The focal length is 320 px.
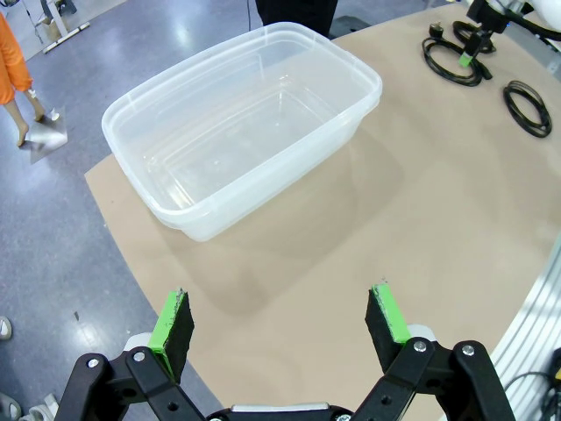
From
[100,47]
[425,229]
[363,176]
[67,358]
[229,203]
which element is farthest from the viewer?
[100,47]

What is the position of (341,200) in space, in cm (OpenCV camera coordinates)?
(8.5, -2.1, 43.4)

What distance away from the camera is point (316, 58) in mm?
438

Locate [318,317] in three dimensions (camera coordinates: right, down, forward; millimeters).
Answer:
(46, 122, 365)

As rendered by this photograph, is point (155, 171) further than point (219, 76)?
No

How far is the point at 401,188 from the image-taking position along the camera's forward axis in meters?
0.447

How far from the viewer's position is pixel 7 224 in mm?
1345

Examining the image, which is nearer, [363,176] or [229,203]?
[229,203]

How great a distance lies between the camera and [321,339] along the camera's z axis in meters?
0.353

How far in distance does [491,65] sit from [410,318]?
688mm

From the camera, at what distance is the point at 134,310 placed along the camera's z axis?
1.210m

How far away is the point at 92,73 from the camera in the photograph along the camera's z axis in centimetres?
183.5

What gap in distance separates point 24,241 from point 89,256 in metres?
0.479

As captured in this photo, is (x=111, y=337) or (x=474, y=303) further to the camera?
(x=111, y=337)

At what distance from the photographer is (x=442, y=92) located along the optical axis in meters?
0.550

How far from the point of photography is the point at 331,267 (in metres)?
0.393

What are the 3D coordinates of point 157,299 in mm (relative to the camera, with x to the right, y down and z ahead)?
(-152, 104, 367)

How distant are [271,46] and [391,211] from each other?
325 millimetres

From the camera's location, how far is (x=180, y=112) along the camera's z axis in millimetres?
458

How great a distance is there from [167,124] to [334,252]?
31.0 cm

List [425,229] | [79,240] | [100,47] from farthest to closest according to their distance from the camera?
[100,47]
[79,240]
[425,229]

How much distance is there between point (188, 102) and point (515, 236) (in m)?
0.568

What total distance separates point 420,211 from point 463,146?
17.9 cm
